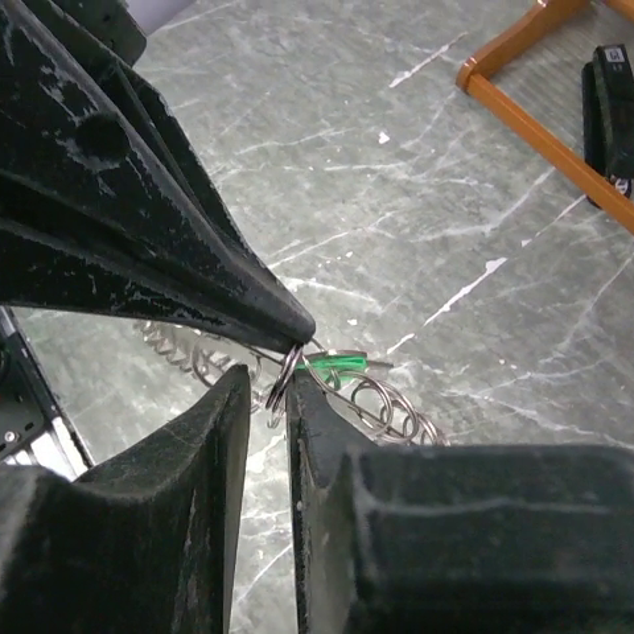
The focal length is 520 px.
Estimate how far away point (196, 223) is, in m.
0.103
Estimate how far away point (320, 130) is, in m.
0.567
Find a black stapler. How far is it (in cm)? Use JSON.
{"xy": [616, 112], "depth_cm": 44.4}
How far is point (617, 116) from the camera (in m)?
0.442
